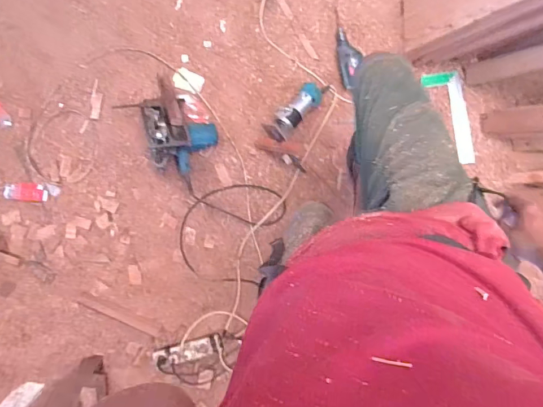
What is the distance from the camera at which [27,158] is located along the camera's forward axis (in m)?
1.683

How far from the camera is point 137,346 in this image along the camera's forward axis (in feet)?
5.443

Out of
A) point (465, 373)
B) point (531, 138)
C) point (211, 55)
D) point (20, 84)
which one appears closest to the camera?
point (465, 373)

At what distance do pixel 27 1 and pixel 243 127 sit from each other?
3.496 ft

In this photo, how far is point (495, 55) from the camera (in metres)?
1.294

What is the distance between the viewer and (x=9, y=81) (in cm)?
169.7

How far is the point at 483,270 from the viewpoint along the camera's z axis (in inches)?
14.25

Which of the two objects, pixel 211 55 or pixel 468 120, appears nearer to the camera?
pixel 468 120

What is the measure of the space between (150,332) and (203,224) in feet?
1.535

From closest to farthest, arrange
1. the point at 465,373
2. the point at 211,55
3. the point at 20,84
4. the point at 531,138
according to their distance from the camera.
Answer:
the point at 465,373, the point at 531,138, the point at 211,55, the point at 20,84

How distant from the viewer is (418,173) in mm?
527

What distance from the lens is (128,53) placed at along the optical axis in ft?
5.186

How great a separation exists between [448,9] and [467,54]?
0.186 m

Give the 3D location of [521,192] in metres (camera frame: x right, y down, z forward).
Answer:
(0.854, -0.038, 1.347)

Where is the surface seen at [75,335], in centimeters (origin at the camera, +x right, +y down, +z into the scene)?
(-73.6, 49.2, 166.0)

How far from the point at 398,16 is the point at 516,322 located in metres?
1.348

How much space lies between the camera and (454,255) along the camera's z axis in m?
0.377

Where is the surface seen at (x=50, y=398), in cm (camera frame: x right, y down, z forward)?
(-79.5, 69.7, 160.7)

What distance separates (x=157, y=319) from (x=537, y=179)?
4.728 feet

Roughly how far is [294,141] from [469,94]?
2.063 ft

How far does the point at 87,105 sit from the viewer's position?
5.318 feet

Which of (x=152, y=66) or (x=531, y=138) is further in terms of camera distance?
(x=152, y=66)

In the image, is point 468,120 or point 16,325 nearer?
point 468,120
